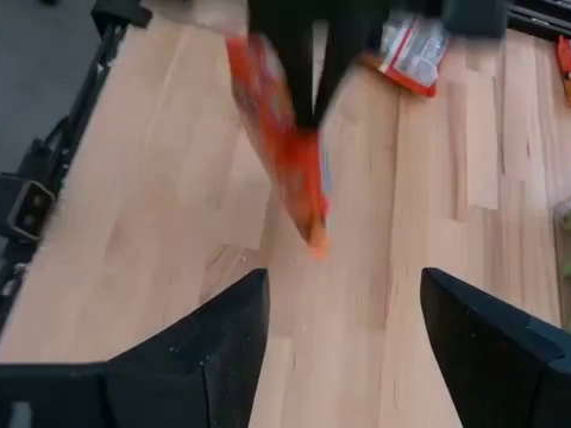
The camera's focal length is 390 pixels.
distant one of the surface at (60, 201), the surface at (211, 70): The surface at (211, 70)
